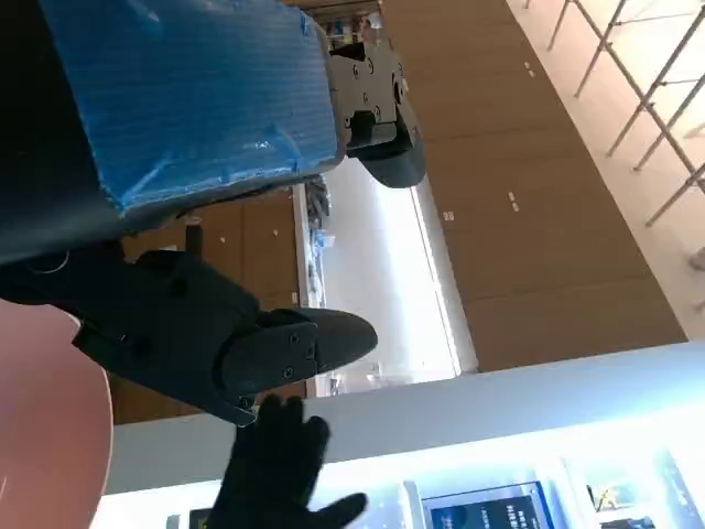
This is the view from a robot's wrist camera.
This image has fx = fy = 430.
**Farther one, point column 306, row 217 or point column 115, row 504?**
Point column 306, row 217.

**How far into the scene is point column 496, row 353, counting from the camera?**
166 cm.

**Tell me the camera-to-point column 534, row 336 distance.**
167 cm.

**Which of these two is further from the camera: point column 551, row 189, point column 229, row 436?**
Point column 551, row 189.

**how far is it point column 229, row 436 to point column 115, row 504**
28 cm.

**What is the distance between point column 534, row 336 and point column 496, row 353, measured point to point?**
17 cm.

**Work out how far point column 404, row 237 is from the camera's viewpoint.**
243 cm.

